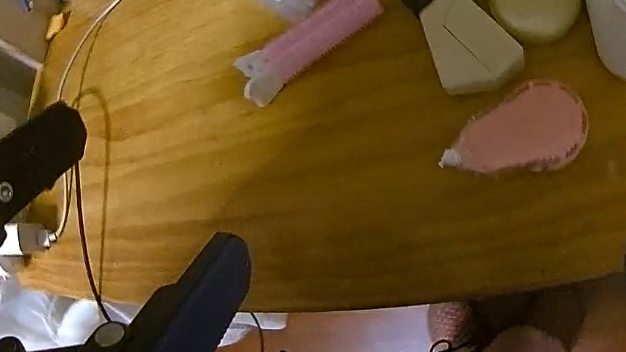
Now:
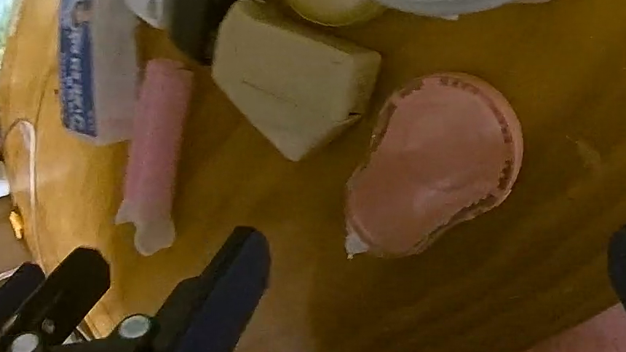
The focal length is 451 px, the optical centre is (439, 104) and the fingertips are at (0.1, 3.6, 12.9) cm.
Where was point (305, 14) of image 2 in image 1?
[498, 16]
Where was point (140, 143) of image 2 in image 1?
[315, 24]
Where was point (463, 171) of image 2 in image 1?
[549, 138]
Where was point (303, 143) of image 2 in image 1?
[460, 81]
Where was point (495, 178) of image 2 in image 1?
[564, 151]
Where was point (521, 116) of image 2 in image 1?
[585, 134]
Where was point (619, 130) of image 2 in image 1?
out of view
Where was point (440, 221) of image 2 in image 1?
[519, 162]
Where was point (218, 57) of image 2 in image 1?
[429, 7]
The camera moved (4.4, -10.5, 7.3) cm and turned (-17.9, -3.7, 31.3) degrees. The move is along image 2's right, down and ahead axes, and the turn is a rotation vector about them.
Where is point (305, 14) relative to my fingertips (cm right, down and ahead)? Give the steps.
In image 1: (498, 16)
Lens distortion: small
Without the rotation = (498, 16) rotated by (17.9, 3.7, -31.3) degrees = (433, -169)
Parallax in y = -169 - 14 = -183 px
Pixels from centre = -169 - 104 = -273 px
Depth = (focal length * move down - pixels from centre * move ahead) / parallax = (451 * (-10.5) - (-273) * 7.3) / (-183) = (-4735.5 - (-1992.9)) / (-183) = -2742.6 / (-183) = 15.0 cm
Right of the camera: about -4.7 cm
Down from the camera: about -3.1 cm
Offset = (right, down, depth) - fingertips = (-4.7, -3.1, 15.0) - (0.1, 3.6, 12.9) = (-4.8, -6.7, 2.1) cm
Between the fingers? no
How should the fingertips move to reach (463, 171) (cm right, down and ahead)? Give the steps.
In image 1: (549, 138)
Lens distortion: small
Without the rotation = (549, 138) rotated by (17.9, 3.7, -31.3) degrees = (547, -74)
Parallax in y = -74 - 171 = -245 px
Pixels from centre = -74 - 104 = -178 px
Depth = (focal length * move down - pixels from centre * move ahead) / parallax = (451 * (-10.5) - (-178) * 7.3) / (-245) = (-4735.5 - (-1299.4)) / (-245) = -3436.1 / (-245) = 14.0 cm
Right of the camera = (x - centre x) * depth / focal length = (463 - 439) * 14.0 / 451 = 0.7 cm
Down from the camera = (y - centre y) * depth / focal length = (171 - 104) * 14.0 / 451 = 2.1 cm
Offset = (right, down, depth) - fingertips = (0.7, 2.1, 14.0) - (0.1, 3.6, 12.9) = (0.6, -1.5, 1.1) cm
Between the fingers? maybe
